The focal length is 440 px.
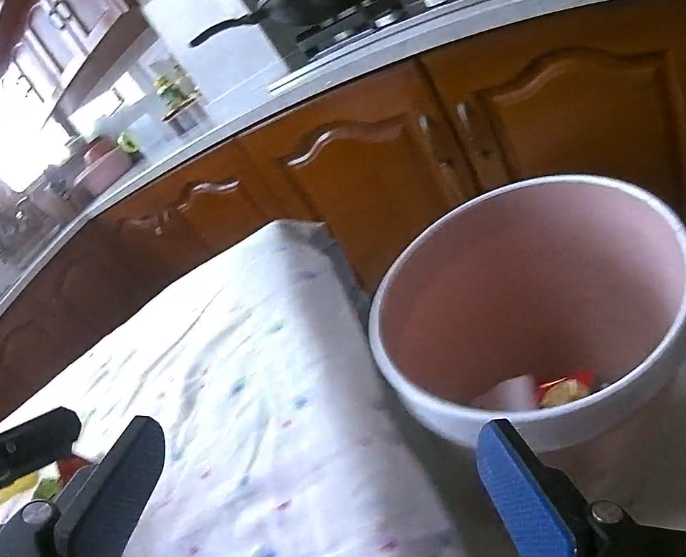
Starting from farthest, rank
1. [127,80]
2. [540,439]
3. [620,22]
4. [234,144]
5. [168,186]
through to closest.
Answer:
1. [127,80]
2. [168,186]
3. [234,144]
4. [620,22]
5. [540,439]

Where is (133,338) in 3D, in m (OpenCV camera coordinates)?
(-0.276, 0.077, 0.531)

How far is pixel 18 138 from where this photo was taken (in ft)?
5.808

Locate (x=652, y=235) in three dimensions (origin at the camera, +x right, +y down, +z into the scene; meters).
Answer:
(0.201, -0.030, 0.234)

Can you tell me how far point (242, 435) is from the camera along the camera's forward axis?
28.9 cm

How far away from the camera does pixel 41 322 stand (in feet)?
4.264

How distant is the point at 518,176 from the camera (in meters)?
0.718

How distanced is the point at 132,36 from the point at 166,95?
0.290 metres

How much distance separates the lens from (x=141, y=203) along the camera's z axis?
1.262 meters

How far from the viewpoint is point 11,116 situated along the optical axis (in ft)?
5.614

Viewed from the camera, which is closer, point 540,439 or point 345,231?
point 540,439

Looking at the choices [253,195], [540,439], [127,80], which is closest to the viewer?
[540,439]

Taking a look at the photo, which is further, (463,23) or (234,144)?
(234,144)

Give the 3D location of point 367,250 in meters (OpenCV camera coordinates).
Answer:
(0.055, -0.063, 0.994)

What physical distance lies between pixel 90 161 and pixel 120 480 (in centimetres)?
221.3

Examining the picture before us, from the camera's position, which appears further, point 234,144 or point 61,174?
point 61,174

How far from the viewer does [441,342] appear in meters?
0.332

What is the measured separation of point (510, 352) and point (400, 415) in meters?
0.149

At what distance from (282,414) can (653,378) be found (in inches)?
8.92

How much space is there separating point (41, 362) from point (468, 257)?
1.516 meters

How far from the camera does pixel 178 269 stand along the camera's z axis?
1.421 m

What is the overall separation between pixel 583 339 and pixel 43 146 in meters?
2.463

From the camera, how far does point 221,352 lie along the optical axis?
0.388m
